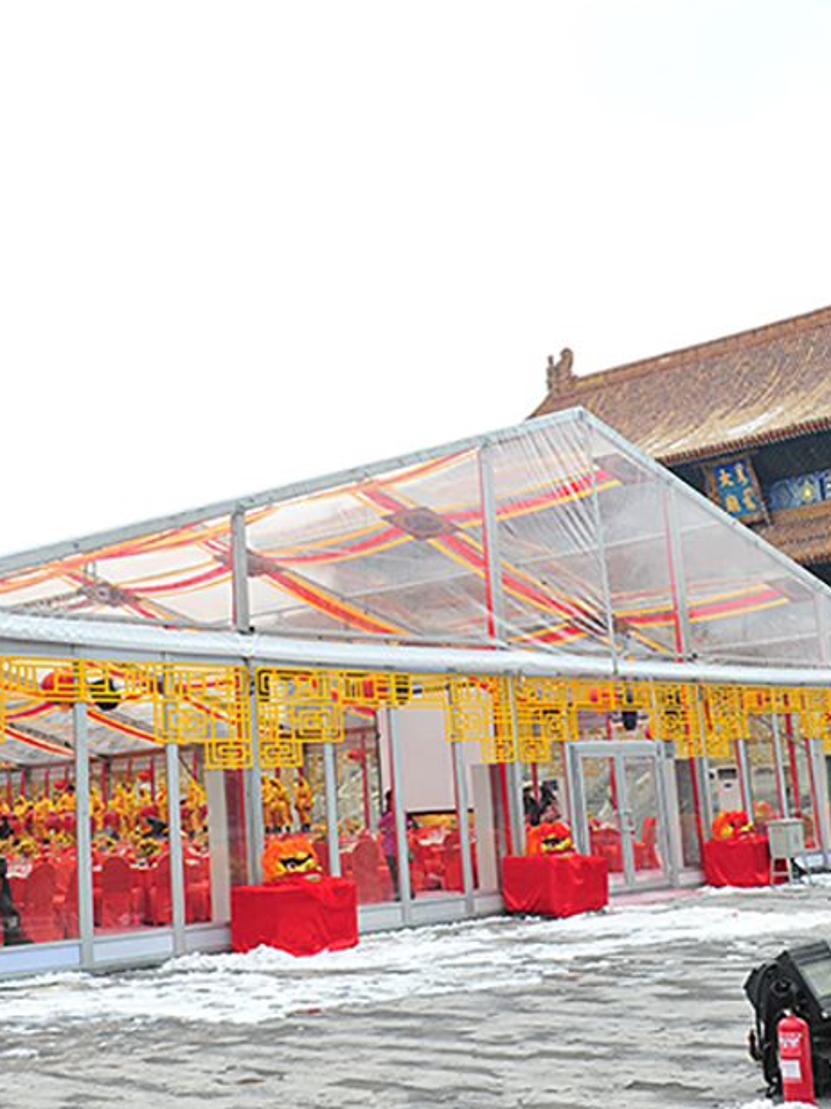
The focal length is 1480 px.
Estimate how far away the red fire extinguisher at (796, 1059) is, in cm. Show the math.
Opposite edges: (790, 1013), (799, 1102)
Physical size ≈ 30.3 cm
Apparent size = √((799 − 790)² + (1102 − 1013)²) = 89 px
Depth = focal length × physical size ÷ apparent size = 1480 × 30.3 ÷ 89 = 503.9 cm
